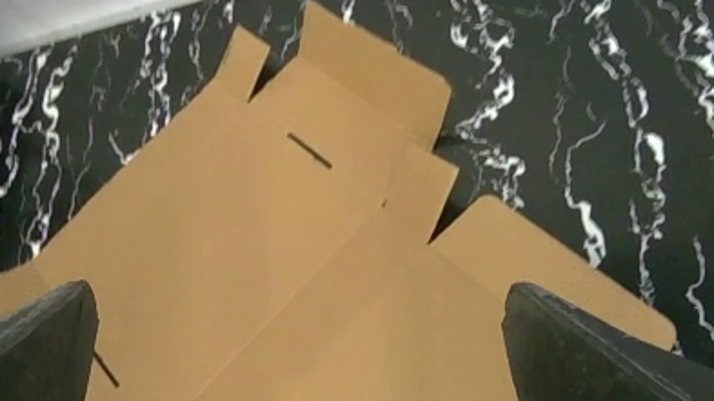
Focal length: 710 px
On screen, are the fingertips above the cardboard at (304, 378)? Yes.
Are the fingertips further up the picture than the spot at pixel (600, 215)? No.
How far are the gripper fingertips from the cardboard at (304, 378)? I estimate 15.7 inches.
